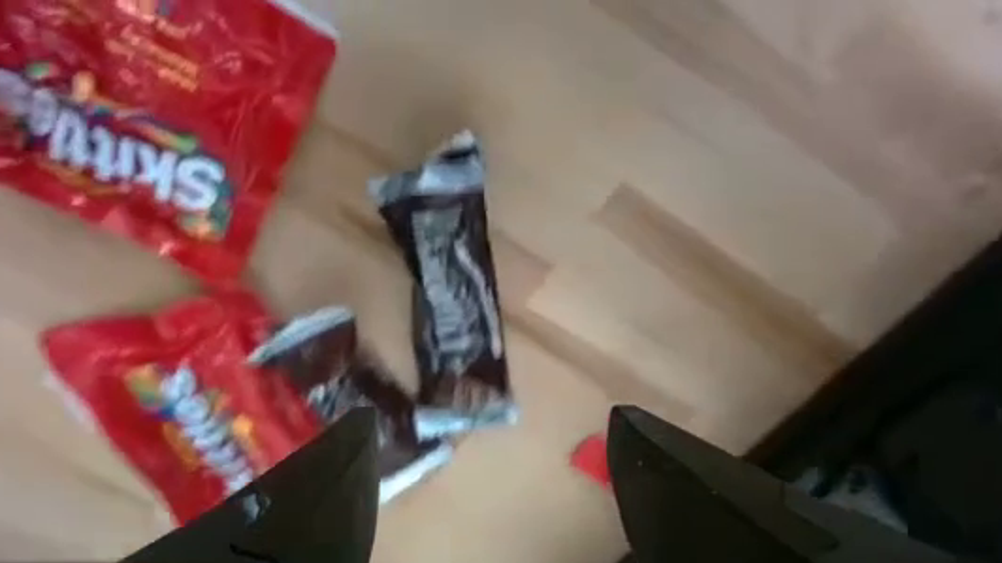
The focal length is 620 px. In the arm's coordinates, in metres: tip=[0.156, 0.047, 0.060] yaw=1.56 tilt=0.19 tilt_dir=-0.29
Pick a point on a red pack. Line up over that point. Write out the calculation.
Red pack: at (202, 415)
Where the gripper would land: (505, 269)
Gap right in the picture: about -0.091 m
Gap up in the picture: about -0.045 m
Picture right, in the arm's axes = (cos(yaw), sin(yaw)) = (cos(1.56), sin(1.56)) = (0.011, 1.000)
Picture up, in the arm's axes = (-sin(yaw), cos(yaw)) = (-1.000, 0.011)
Move = gap right * picture right + gap up * picture up = -0.091 * (0.011, 1.000) + (-0.045) * (-1.000, 0.011) = (0.044, -0.091) m
Target = tip + move = (0.156, 0.047) + (0.044, -0.091) = (0.200, -0.044) m
Distance to move = sqrt(0.044^2 + (-0.091)^2) = 0.101 m
Lined up to begin with (within 0.02 m)? 0.101 >= 0.02, so no
